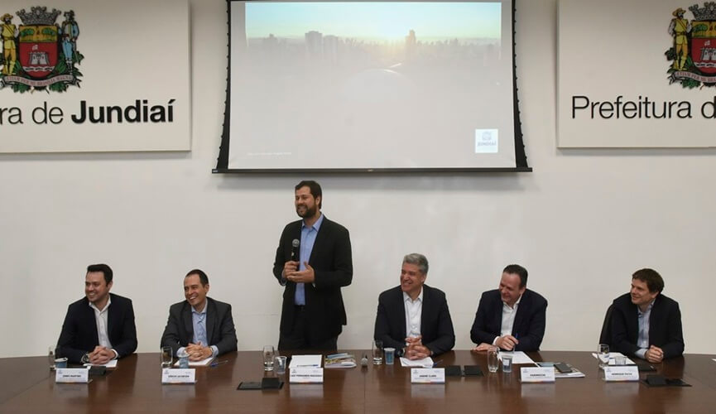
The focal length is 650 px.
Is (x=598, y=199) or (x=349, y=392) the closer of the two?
(x=349, y=392)

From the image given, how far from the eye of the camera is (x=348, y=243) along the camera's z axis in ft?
14.3

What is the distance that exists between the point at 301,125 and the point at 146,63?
132cm

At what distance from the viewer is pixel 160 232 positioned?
5.20 m

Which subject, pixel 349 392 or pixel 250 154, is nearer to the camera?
pixel 349 392

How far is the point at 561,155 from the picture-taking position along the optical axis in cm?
516

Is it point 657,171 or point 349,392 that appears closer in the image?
point 349,392

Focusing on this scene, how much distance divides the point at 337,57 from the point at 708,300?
3.54 metres

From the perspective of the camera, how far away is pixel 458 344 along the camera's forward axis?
17.1 feet

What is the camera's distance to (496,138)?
5074 mm

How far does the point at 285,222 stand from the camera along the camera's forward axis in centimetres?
516

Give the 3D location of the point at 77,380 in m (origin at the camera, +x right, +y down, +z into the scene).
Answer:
(-1.36, 0.84, 3.15)

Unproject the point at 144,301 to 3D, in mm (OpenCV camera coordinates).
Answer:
(-1714, 761, 5211)

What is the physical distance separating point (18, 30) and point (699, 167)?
5.48 m

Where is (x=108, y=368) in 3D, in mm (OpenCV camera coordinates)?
(-1320, 850, 3428)

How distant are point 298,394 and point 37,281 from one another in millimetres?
3255

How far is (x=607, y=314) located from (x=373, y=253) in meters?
1.83

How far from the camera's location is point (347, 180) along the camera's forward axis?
16.9ft

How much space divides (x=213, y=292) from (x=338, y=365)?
2.07 metres

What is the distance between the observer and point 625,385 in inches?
121

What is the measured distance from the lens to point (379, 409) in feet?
8.96
